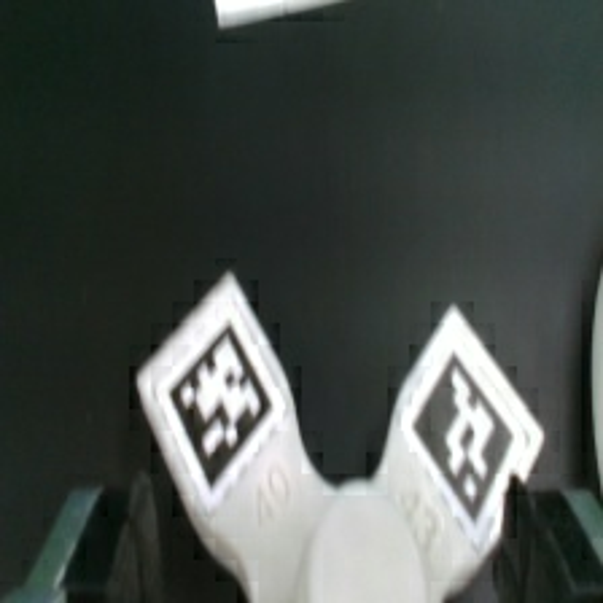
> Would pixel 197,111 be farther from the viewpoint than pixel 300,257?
Yes.
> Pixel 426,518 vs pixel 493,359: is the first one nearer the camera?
Yes.
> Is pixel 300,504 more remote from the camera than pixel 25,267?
No.
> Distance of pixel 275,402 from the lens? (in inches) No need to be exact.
Approximately 4 in.
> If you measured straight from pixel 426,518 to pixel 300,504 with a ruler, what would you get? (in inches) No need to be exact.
Looks like 1 in.
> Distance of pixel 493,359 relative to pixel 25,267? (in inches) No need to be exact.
They're about 6 in apart.
